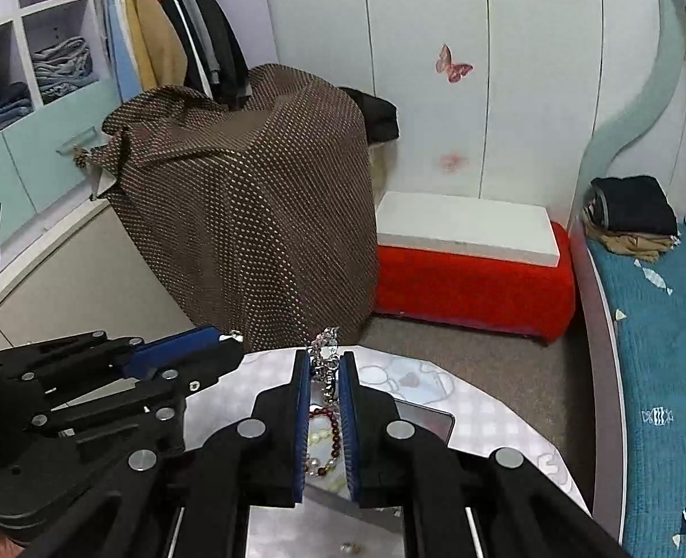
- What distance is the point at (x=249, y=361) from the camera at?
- Depth: 15.8 in.
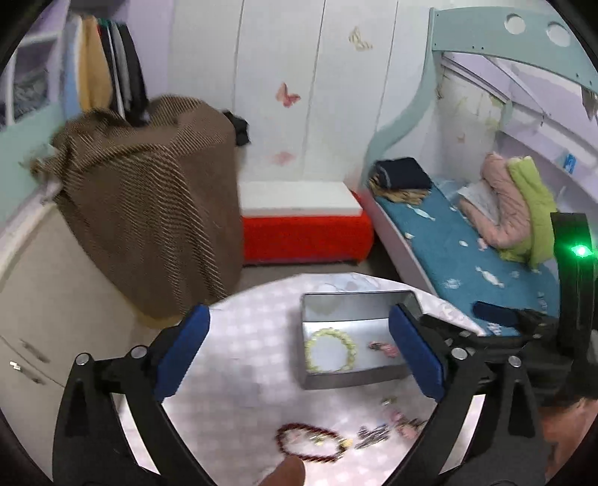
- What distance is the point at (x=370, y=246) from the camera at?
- Depth: 49.6 in.
